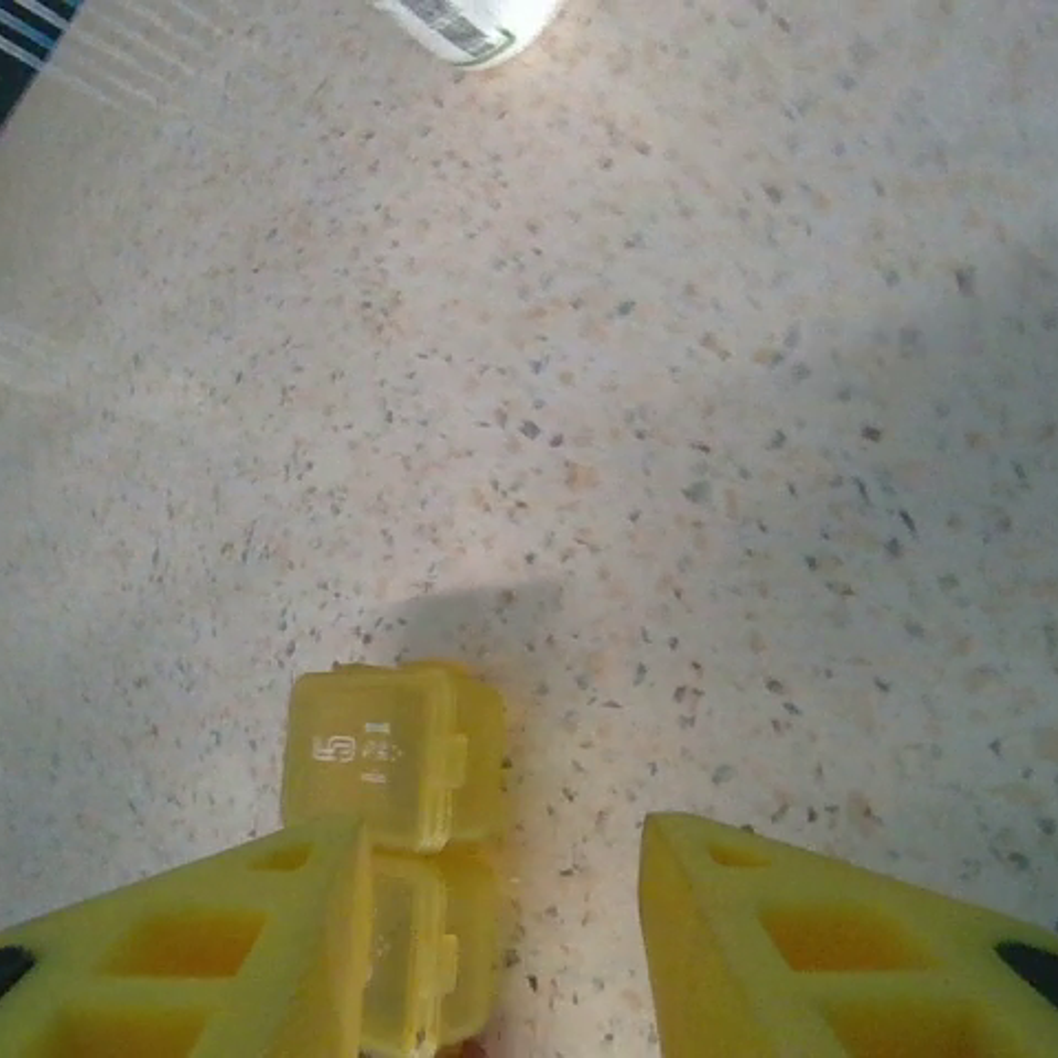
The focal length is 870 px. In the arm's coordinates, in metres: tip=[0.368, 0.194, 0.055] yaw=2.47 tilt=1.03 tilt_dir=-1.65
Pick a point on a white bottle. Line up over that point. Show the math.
White bottle: at (477, 34)
Spot straight below the gripper: (714, 850)
Gap right in the picture ≈ -0.028 m
Gap up in the picture ≈ 0.163 m
Picture right, in the arm's axes = (cos(yaw), sin(yaw)) = (cos(2.47), sin(2.47)) = (-0.783, 0.622)
Picture up, in the arm's axes = (-sin(yaw), cos(yaw)) = (-0.622, -0.783)
Move = gap right × picture right + gap up × picture up = -0.028 × (-0.783, 0.622) + 0.163 × (-0.622, -0.783) = (-0.079, -0.145) m
Goal = tip + move = (0.368, 0.194) + (-0.079, -0.145) = (0.289, 0.049) m
Distance to move = √((-0.079)² + (-0.145)²) = 0.165 m
Lined up before the move (within 0.02 m)? 0.165 ≥ 0.02, so no
